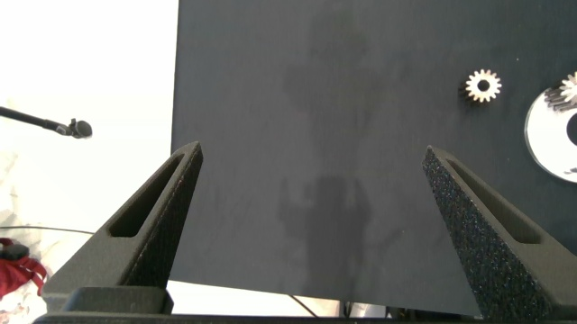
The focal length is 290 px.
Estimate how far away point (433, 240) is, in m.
0.40
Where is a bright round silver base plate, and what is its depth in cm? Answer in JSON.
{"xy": [552, 147], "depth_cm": 37.7}
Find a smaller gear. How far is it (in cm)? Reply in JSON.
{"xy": [483, 85], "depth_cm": 37.9}
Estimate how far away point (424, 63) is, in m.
0.41
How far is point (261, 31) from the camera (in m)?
0.44
